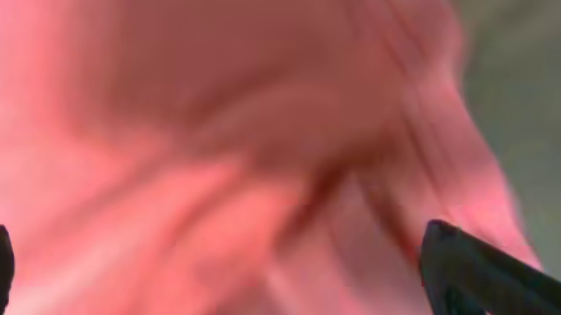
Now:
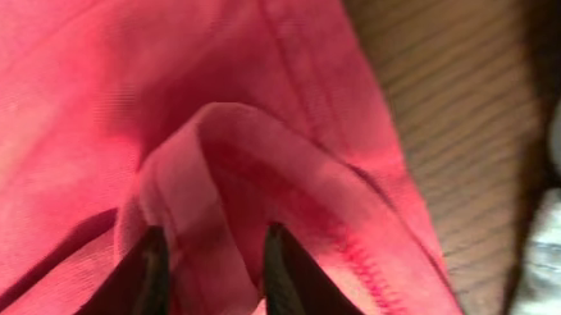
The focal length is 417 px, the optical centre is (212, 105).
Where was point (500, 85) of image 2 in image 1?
out of view
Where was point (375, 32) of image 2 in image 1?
[493, 116]
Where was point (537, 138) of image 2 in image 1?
out of view
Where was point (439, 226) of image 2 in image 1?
hidden
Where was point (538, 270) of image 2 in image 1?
out of view
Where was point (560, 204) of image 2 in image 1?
out of view
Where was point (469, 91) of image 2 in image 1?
out of view
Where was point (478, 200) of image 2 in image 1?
out of view
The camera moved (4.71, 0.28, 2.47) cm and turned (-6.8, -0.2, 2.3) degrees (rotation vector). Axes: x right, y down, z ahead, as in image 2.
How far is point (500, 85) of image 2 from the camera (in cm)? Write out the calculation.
Same point in image 1: out of view, so can't triangulate
Estimated depth ≈ 10.1 cm
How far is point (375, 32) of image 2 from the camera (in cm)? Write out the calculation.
Same point in image 1: (493, 116)
Lens distortion: small
With the camera's turn undone = (493, 116) rotated by (6.8, 0.2, -2.3) degrees = (496, 55)
Disparity in x = 496 - 375 = 121 px
Pixels from centre = 496 - 212 = 284 px
Depth = (focal length * move right - pixels from centre * move ahead) / disparity = (417 * 4.71 - 284 * 2.47) / 121 = (1964.07 - 701.48) / 121 = 1262.59 / 121 = 10.4 cm
